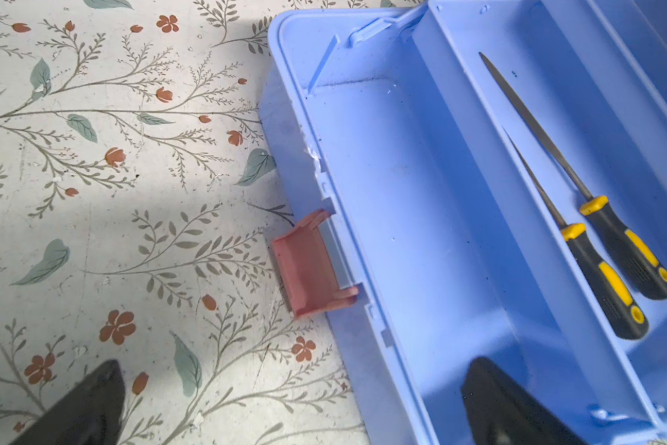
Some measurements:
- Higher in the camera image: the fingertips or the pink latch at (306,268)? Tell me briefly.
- In the camera image, the pink latch at (306,268) appears higher than the fingertips.
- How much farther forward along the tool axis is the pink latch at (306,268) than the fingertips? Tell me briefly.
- About 10.0 cm.
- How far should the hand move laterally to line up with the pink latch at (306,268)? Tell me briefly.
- Estimate: 0.9 cm right.
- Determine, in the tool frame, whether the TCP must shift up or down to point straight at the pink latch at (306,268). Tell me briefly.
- Move the gripper down.
